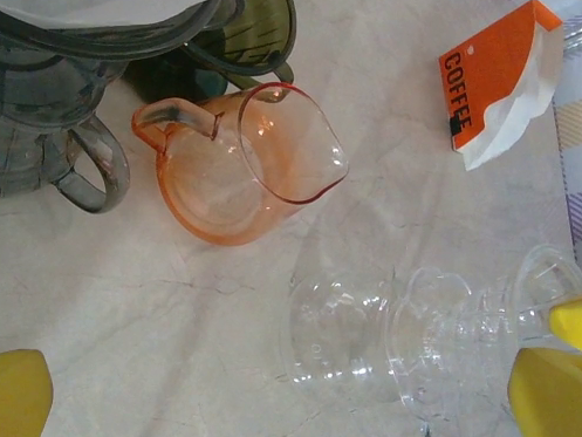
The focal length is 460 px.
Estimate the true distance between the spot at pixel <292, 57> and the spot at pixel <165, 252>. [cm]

21.6 cm

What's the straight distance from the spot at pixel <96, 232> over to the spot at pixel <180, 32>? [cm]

17.4 cm

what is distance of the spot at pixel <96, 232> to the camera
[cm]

27.1 cm

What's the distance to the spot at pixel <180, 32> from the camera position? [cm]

13.2 cm

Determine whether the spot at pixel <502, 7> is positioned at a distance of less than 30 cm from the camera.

nope

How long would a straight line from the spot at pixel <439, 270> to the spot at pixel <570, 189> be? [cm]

49.1 cm

